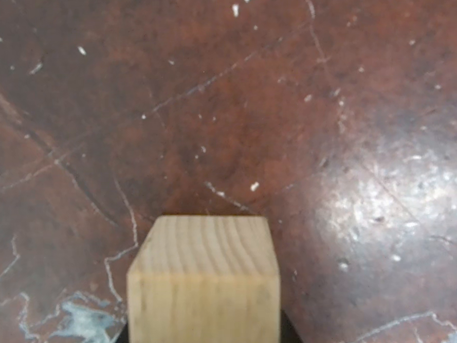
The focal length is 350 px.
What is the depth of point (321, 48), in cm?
8.6
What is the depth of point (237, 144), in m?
0.091
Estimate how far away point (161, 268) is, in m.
0.068
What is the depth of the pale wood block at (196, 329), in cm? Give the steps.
Real size ≈ 2.9 cm
Edges: (129, 329), (279, 329)
Size in pixels = 279 − 129 = 150 px
Depth = focal length × real size / size in pixels = 350 × 2.9 / 150 = 6.8 cm
